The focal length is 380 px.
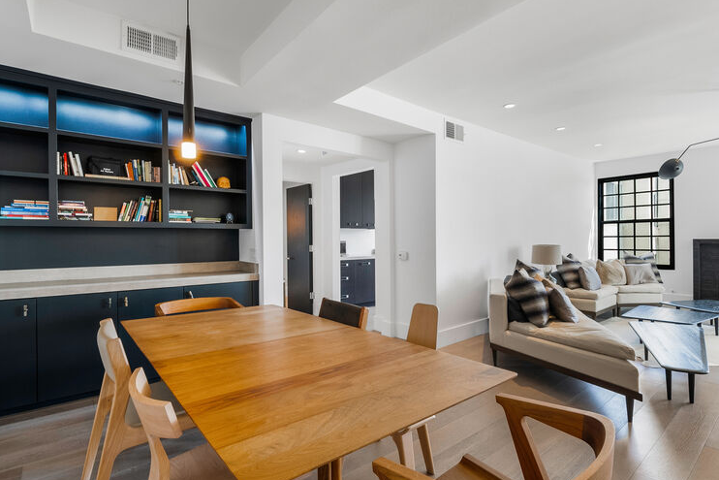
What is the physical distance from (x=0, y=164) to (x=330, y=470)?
11.0 ft

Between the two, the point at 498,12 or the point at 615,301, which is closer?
the point at 498,12

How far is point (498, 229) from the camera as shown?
16.9 ft

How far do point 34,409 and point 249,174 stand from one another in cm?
243

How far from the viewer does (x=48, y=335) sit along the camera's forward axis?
105 inches

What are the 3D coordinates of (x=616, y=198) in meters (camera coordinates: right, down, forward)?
(4.87, -0.79, 7.16)

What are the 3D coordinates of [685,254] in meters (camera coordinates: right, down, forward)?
(5.42, 0.24, 6.26)

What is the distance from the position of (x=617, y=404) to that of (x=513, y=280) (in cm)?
122

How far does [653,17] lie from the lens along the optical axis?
8.01 ft

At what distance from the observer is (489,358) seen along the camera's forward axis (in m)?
3.78

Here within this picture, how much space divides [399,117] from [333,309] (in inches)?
94.6

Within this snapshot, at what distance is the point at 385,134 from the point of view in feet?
14.4

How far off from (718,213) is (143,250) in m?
8.01

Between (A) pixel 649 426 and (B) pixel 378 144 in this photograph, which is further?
(B) pixel 378 144

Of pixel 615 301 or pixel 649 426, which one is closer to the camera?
pixel 649 426

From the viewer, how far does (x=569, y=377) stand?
319cm

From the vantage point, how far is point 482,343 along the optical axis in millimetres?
4306

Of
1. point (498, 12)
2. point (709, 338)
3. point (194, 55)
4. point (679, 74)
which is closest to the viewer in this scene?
point (498, 12)

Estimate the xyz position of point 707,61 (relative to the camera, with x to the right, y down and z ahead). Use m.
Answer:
(2.83, -1.44, 3.07)

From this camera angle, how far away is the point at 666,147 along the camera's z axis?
6076 millimetres

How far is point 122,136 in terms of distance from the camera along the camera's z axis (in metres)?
3.40

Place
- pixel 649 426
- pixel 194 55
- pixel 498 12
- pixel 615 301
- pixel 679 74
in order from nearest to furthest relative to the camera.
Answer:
pixel 498 12, pixel 649 426, pixel 194 55, pixel 679 74, pixel 615 301

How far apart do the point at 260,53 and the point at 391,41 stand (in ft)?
3.24
